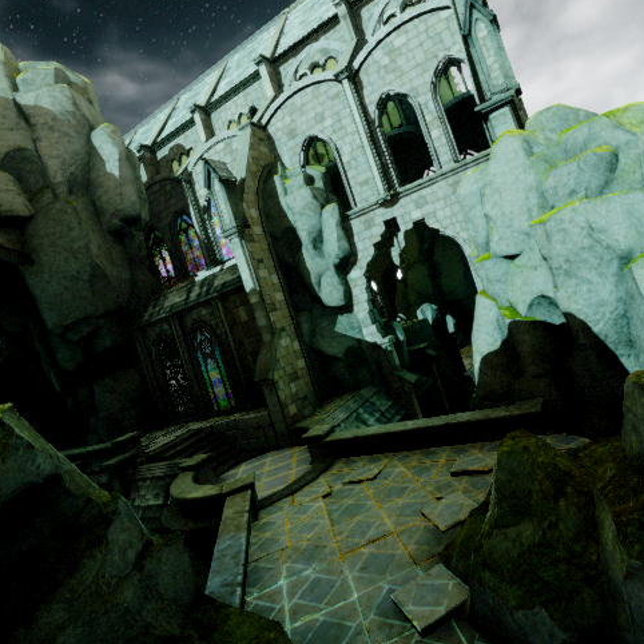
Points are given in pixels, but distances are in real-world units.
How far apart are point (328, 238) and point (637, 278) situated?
45.8ft

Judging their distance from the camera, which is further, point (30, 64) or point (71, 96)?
point (30, 64)

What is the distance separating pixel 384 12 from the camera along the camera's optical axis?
70.1 ft

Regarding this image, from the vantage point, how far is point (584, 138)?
1048cm

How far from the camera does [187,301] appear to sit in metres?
22.5

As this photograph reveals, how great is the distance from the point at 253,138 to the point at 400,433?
16.3 m

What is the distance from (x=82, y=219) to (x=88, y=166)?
140 inches

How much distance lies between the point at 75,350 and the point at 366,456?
58.2 ft

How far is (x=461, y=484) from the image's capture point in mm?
10640

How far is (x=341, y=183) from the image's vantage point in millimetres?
38094

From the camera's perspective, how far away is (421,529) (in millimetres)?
9184

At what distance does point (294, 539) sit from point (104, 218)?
20258 mm

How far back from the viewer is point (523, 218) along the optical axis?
11.8 m

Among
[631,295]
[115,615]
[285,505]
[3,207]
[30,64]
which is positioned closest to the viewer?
[115,615]

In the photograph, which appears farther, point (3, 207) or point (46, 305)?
point (46, 305)

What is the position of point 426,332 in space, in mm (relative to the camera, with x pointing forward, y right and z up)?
(30288, 7525, -565)

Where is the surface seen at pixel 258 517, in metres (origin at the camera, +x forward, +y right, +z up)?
(12.73, -1.75, -5.43)

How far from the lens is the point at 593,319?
10.3 metres

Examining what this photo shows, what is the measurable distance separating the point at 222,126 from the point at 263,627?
28226mm

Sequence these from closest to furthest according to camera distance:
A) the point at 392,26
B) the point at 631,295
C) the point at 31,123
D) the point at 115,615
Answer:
the point at 115,615 → the point at 631,295 → the point at 392,26 → the point at 31,123

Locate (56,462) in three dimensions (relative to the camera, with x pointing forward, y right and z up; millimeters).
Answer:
(6652, -3858, -2013)

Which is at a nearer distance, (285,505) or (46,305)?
(285,505)

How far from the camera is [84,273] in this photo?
2233 centimetres
